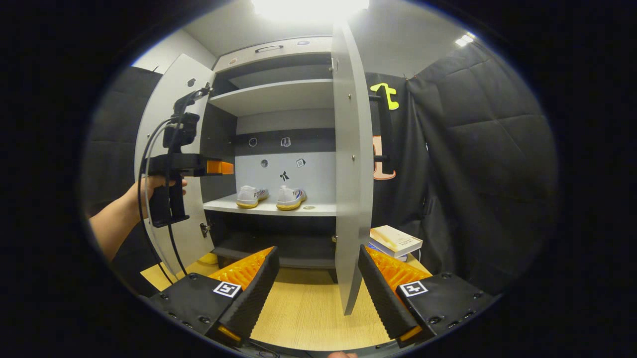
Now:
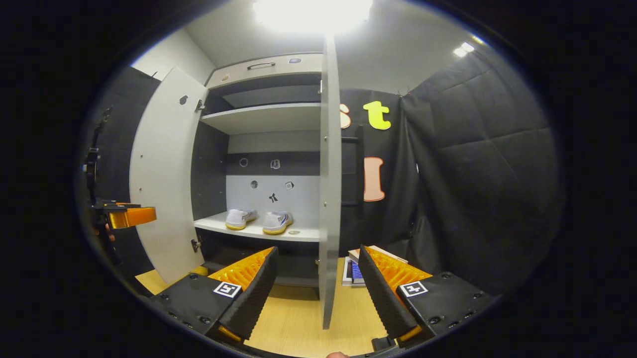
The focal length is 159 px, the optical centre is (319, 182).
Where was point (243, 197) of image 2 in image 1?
[253, 177]
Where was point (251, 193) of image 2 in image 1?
[261, 172]
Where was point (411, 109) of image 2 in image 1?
[418, 91]
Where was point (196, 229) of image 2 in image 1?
[205, 212]
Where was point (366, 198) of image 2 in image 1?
[377, 176]
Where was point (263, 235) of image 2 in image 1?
[276, 211]
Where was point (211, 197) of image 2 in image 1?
[220, 178]
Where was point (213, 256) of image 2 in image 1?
[222, 242]
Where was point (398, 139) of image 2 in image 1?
[407, 120]
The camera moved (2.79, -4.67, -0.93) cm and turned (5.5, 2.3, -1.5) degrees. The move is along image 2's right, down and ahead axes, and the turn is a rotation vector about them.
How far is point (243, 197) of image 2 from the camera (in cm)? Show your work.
In image 1: (253, 177)
Lens distortion: too large to triangulate
Estimated depth ~ 69.9 cm
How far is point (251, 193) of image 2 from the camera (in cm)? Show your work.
In image 1: (261, 172)
Lens distortion: small
With the camera's turn undone = (261, 172) rotated by (-5.5, -2.3, 1.5) degrees = (254, 186)
Parallax in y = 186 - 193 = -7 px, too small to triangulate
Estimated depth ~ 69.9 cm
